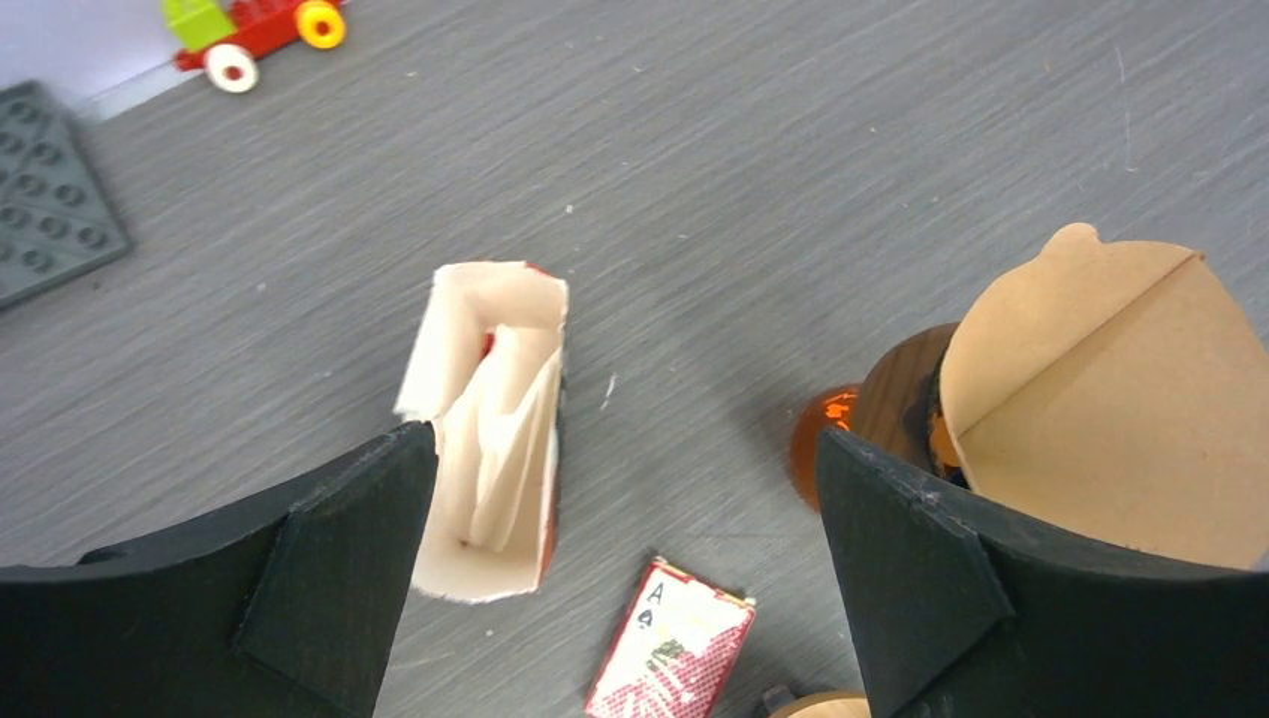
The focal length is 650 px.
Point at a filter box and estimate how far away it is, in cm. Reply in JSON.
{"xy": [487, 427], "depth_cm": 28.6}
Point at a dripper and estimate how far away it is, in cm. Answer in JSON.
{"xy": [900, 397], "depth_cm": 27.0}
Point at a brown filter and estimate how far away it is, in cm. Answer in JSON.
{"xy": [1115, 397], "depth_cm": 21.4}
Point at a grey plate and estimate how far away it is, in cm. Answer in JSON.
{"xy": [48, 187], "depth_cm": 40.1}
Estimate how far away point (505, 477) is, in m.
0.281
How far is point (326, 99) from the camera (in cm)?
43.2
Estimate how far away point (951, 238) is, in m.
0.431
